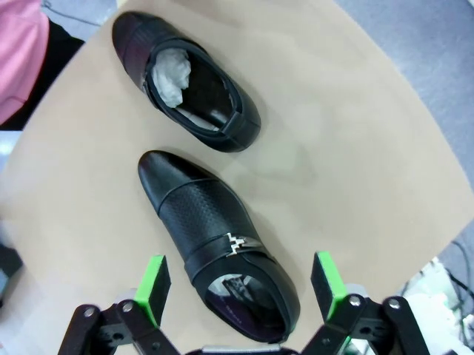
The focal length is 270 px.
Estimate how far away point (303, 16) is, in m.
0.30
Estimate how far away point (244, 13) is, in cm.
30.9
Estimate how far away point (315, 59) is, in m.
0.30
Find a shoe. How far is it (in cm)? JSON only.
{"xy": [254, 308], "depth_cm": 30.4}
